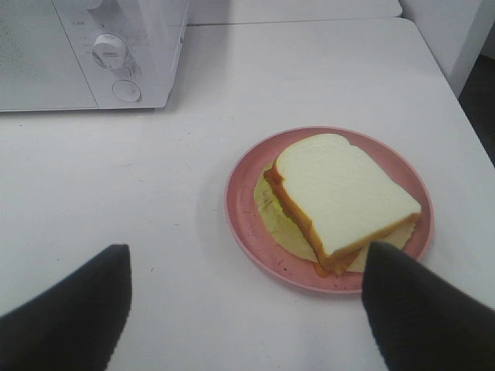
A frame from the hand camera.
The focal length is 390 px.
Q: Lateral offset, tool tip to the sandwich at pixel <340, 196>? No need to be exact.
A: 10 centimeters right
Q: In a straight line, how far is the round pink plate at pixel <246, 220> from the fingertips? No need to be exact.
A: 29 centimeters
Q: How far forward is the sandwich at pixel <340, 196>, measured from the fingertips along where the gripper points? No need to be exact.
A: 24 centimeters
